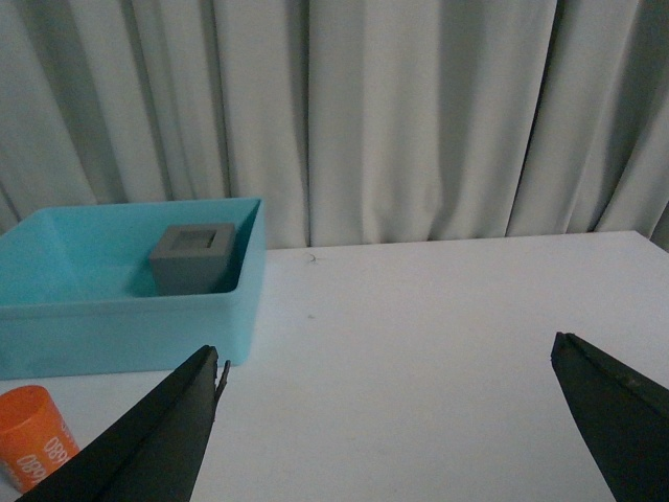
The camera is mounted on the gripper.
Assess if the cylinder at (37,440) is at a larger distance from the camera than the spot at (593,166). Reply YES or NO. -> NO
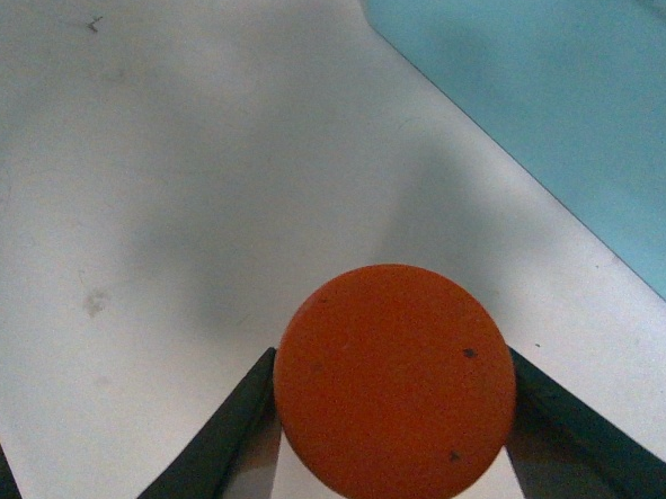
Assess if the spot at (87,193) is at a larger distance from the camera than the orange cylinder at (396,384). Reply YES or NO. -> YES
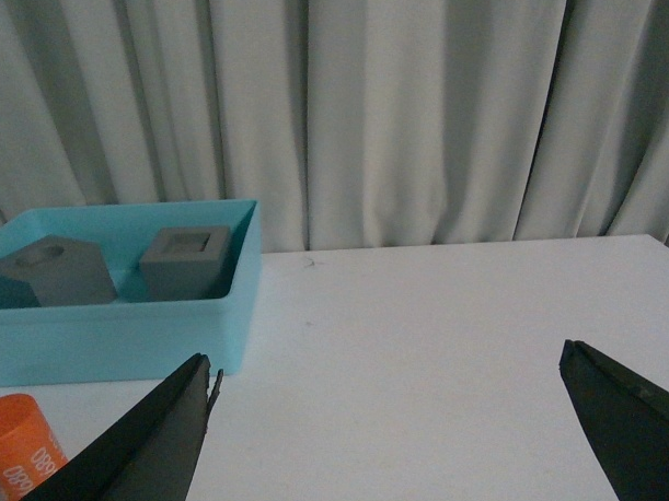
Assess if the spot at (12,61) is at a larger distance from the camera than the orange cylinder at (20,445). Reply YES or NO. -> YES
